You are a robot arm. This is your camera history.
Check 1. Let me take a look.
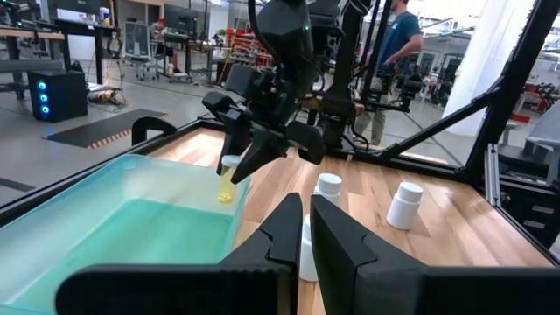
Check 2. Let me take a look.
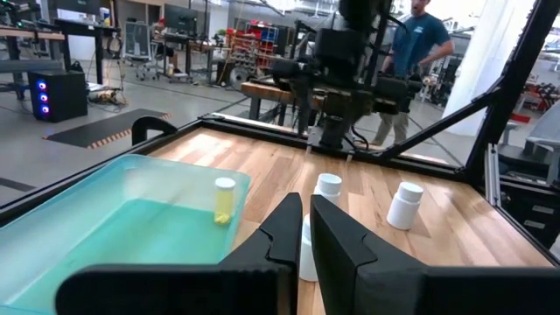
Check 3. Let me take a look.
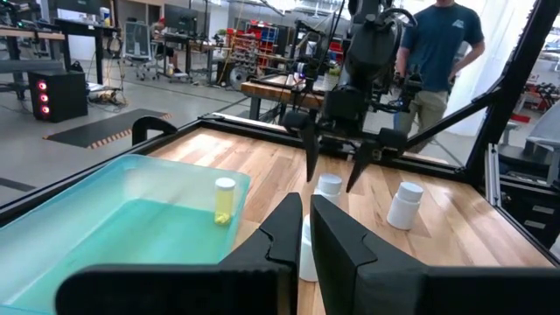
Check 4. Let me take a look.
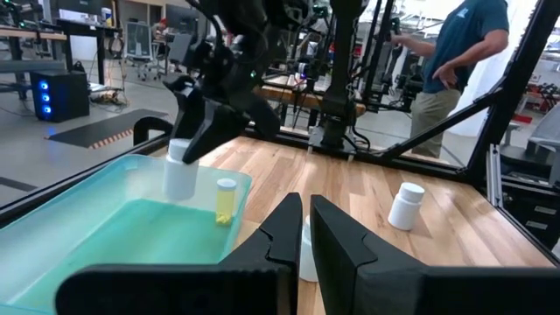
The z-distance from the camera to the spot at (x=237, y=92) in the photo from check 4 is 33.4 centimetres.
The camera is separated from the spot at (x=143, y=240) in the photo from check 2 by 34.9 centimetres.
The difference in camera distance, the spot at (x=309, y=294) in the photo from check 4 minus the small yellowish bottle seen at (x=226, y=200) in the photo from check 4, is -7.1 centimetres.
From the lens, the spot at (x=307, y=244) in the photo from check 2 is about 30.9 centimetres away.
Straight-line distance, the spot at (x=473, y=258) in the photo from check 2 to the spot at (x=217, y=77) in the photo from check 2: 562.6 centimetres.
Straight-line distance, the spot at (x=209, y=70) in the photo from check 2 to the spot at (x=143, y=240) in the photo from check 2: 553.2 centimetres.
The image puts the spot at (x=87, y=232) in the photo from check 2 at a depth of 34.5 centimetres.
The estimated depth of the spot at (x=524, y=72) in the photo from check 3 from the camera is 61.5 centimetres.
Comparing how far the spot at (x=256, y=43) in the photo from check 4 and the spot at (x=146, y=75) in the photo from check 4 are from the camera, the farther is the spot at (x=146, y=75) in the photo from check 4.
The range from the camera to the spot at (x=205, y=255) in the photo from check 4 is 34.2 centimetres.
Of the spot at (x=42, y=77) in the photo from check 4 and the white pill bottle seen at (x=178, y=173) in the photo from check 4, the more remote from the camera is the spot at (x=42, y=77) in the photo from check 4.
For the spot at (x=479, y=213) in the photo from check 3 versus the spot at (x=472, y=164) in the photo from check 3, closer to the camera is the spot at (x=479, y=213) in the photo from check 3.
